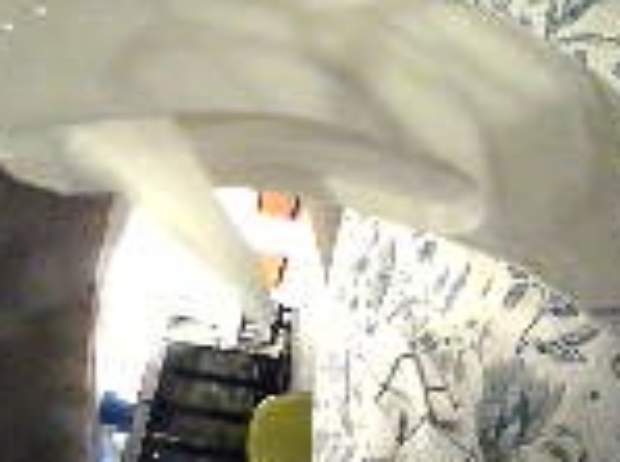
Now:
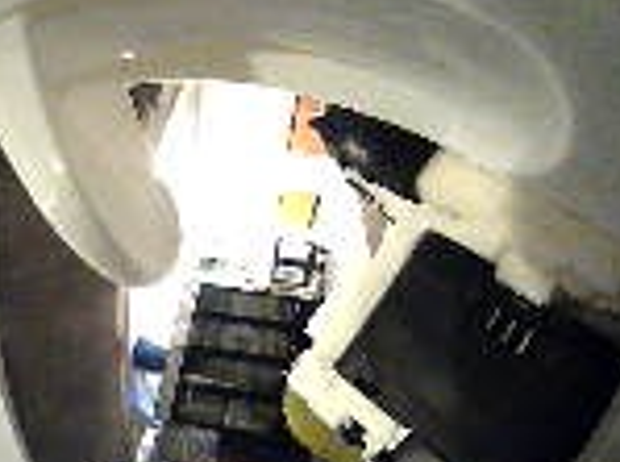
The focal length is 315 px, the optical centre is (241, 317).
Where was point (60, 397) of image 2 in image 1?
[25, 445]
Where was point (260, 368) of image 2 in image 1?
[226, 424]
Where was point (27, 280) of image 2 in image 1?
[0, 320]
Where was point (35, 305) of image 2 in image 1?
[7, 351]
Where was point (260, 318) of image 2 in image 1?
[227, 376]
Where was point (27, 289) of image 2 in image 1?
[1, 334]
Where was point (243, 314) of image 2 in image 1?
[211, 371]
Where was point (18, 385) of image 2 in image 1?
out of view
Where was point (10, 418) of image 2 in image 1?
out of view
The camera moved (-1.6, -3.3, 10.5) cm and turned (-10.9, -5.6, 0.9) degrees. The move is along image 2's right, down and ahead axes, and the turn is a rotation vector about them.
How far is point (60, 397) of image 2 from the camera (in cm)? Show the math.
Match in image 1: (25, 445)
Lens distortion: too large to triangulate
Depth by eye ≈ 231.6 cm
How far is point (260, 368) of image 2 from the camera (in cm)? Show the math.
Match in image 1: (226, 424)
Lens distortion: small
Without the rotation = (226, 424) rotated by (10.9, 5.6, -0.9) degrees = (258, 360)
Shift in y = 360 - 368 = -8 px, too small to triangulate
Depth by eye ≈ 421.7 cm
